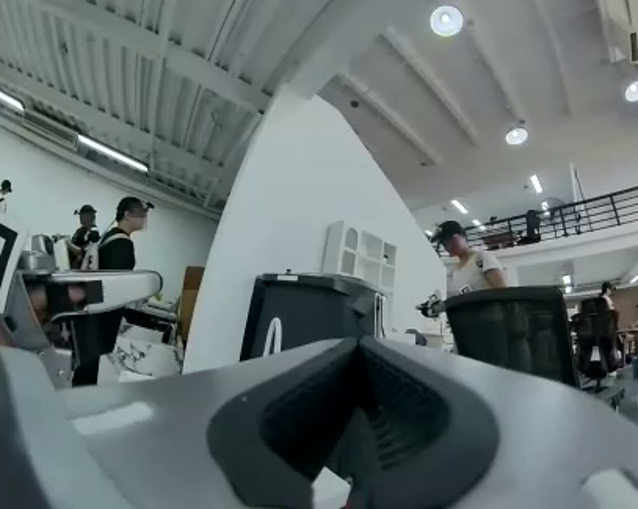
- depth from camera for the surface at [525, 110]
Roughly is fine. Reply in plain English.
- The distance between the camera and the surface at [525, 110] comes out to 3.7 metres.
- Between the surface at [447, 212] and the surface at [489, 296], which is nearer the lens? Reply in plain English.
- Checking the surface at [489, 296] against the surface at [447, 212], the one with less depth is the surface at [489, 296].
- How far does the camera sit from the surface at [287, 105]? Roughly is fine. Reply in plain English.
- The camera depth at the surface at [287, 105] is 1.5 metres.
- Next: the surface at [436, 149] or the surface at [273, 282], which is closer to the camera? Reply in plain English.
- Of the surface at [436, 149] and the surface at [273, 282], the lower depth value goes to the surface at [273, 282].
